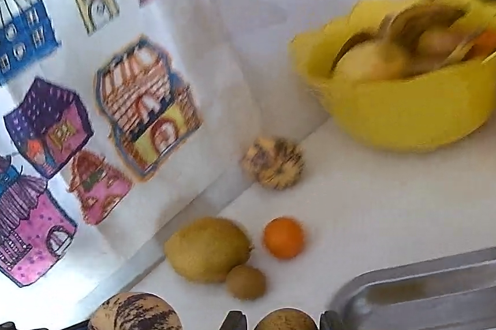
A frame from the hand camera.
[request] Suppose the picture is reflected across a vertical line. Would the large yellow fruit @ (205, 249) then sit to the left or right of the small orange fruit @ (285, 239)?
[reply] right
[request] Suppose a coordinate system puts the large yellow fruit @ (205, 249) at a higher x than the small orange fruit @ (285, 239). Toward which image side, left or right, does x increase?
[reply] left
